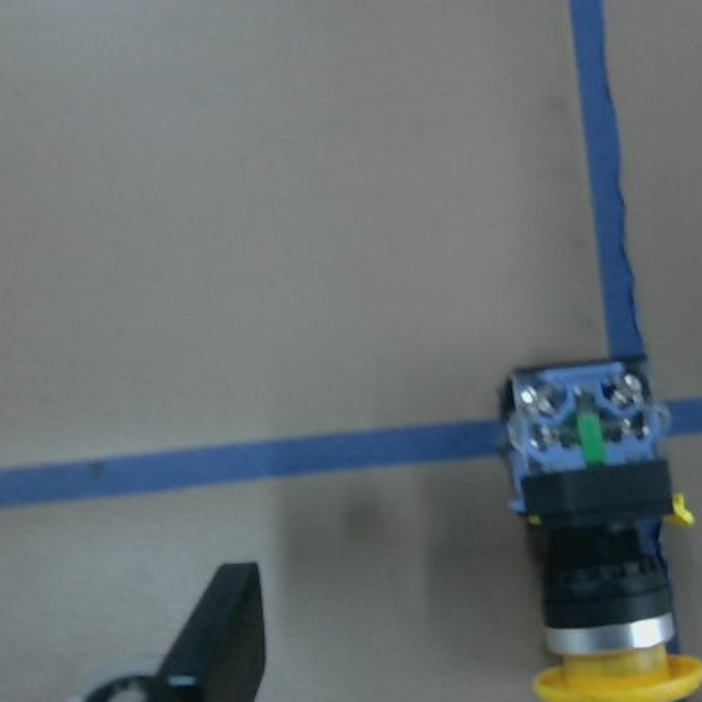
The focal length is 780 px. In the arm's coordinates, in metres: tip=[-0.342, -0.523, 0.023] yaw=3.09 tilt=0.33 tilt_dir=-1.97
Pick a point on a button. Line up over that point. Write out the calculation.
Button: pixel (599, 531)
Where the gripper would land: (468, 562)
Gap right in the image ≈ 0.026 m
Gap up in the image ≈ 0.009 m
Image right, in the arm's axes = (cos(yaw), sin(yaw)) = (cos(3.09), sin(3.09)) = (-0.999, 0.052)
Image up, in the arm's axes = (-sin(yaw), cos(yaw)) = (-0.052, -0.999)
Move = gap right × image right + gap up × image up = 0.026 × (-0.999, 0.052) + 0.009 × (-0.052, -0.999) = (-0.026, -0.008) m
Goal = tip + move = (-0.342, -0.523) + (-0.026, -0.008) = (-0.368, -0.531) m
Distance to move = √((-0.026)² + (-0.008)²) = 0.027 m
Lined up before the move (within 0.02 m)? 0.027 ≥ 0.02, so no
